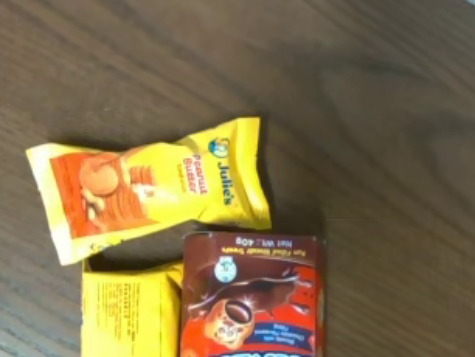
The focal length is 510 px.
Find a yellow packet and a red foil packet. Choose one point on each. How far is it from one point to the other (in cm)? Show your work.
Yellow packet: at (121, 194), depth ≈ 26.8 cm
Red foil packet: at (252, 287), depth ≈ 26.2 cm
Gap across the image ≈ 8.5 cm
Depth gap = 26.8 - 26.2 = 0.6 cm
Distance = √(gap across the image² + depth gap²) = √(8.5² + 0.6²) = 8.5 cm
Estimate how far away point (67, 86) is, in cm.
29.5
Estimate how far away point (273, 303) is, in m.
0.263
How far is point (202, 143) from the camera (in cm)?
28.1
